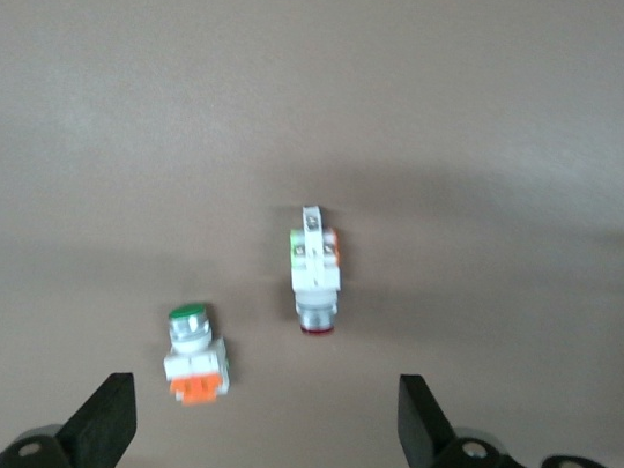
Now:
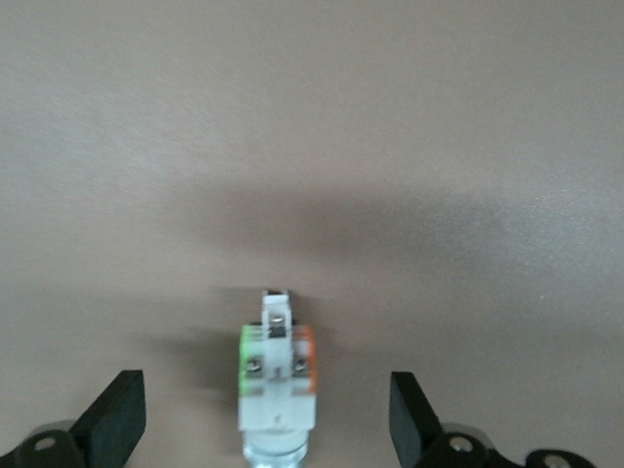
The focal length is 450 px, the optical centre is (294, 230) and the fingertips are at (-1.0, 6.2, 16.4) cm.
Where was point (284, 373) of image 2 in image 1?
[319, 254]
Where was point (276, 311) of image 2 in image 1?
[311, 215]
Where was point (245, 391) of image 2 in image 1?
[294, 265]
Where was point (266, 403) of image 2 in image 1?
[308, 273]
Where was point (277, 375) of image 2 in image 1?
[314, 255]
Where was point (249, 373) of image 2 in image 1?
[296, 254]
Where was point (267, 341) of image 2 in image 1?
[307, 234]
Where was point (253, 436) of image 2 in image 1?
[301, 295]
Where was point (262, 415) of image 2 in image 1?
[306, 280]
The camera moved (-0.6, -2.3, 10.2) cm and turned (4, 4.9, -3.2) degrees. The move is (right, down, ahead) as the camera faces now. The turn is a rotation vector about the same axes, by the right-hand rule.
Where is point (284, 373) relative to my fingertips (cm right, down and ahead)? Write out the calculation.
Match in image 1: (319, 254)
Lens distortion: small
Corrected for the turn = (319, 254) rotated by (-4, -4.9, 3.2) degrees = (278, 286)
Parallax in y = 286 - 373 = -87 px
Pixels from centre = 286 - 230 = 56 px
Depth = (focal length * move down - pixels from centre * move ahead) / parallax = (450 * (-2.3) - 56 * 10.2) / (-87) = (-1035 - 571.2) / (-87) = -1606.2 / (-87) = 18.5 cm
Right of the camera = (x - centre x) * depth / focal length = (284 - 294) * 18.5 / 450 = -0.4 cm
Down from the camera = (y - centre y) * depth / focal length = (373 - 230) * 18.5 / 450 = 5.9 cm
From the fingertips = (right, down, depth) - fingertips = (-0.4, 5.9, 18.5) - (-1.0, 6.2, 16.4) = (0.6, -0.3, 2.1) cm
Between the fingers? no
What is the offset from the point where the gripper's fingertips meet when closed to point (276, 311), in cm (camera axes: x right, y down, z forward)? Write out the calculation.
Match in image 1: (311, 215)
Lens distortion: small
Corrected for the turn = (311, 215) rotated by (-4, -4.9, 3.2) degrees = (272, 246)
Parallax in y = 246 - 311 = -65 px
Pixels from centre = 246 - 230 = 16 px
Depth = (focal length * move down - pixels from centre * move ahead) / parallax = (450 * (-2.3) - 16 * 10.2) / (-65) = (-1035 - 163.2) / (-65) = -1198.2 / (-65) = 18.4 cm
Right of the camera = (x - centre x) * depth / focal length = (276 - 294) * 18.4 / 450 = -0.7 cm
Down from the camera = (y - centre y) * depth / focal length = (311 - 230) * 18.4 / 450 = 3.3 cm
From the fingertips = (right, down, depth) - fingertips = (-0.7, 3.3, 18.4) - (-1.0, 6.2, 16.4) = (0.3, -2.9, 2.0) cm
Between the fingers? no
